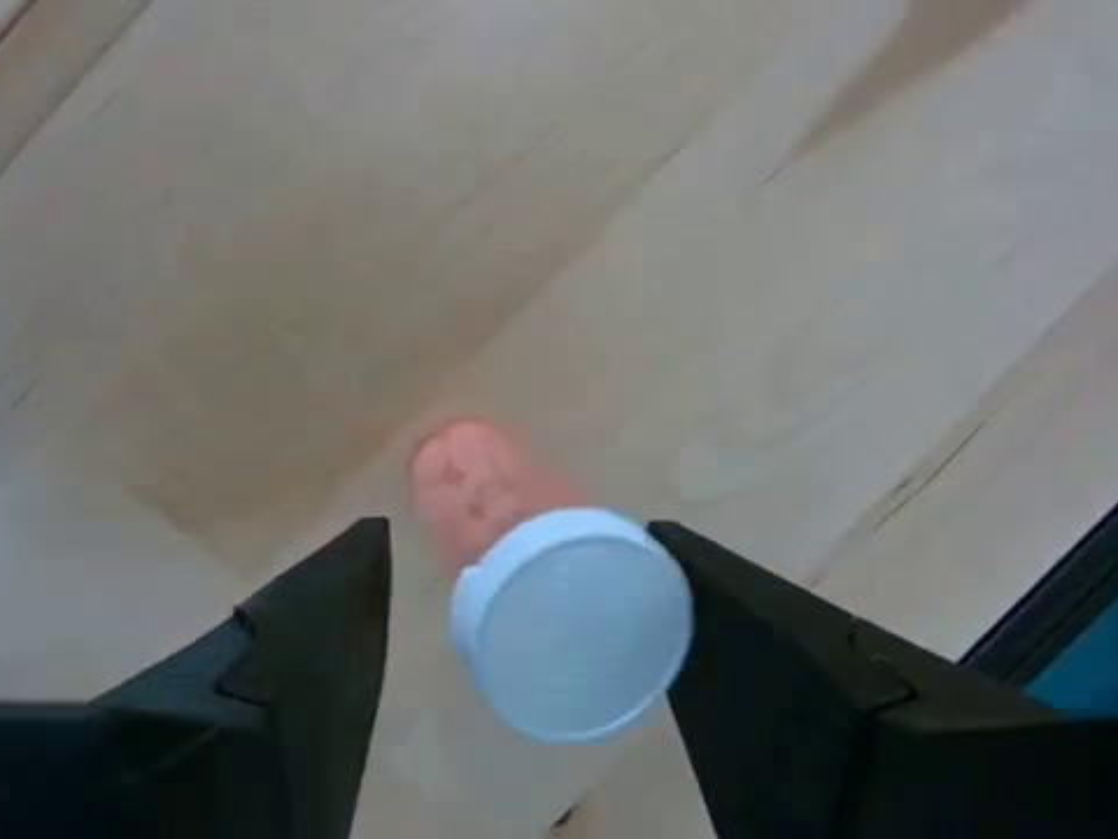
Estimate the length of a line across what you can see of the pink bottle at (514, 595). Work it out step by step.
True size ≈ 2.1 cm
Opposite edges: (459, 651), (599, 511)
Size in pixels = √((599 - 459)² + (651 - 511)²) = 198 px
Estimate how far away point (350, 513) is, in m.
0.145
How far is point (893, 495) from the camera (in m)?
0.172
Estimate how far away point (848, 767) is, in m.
0.062
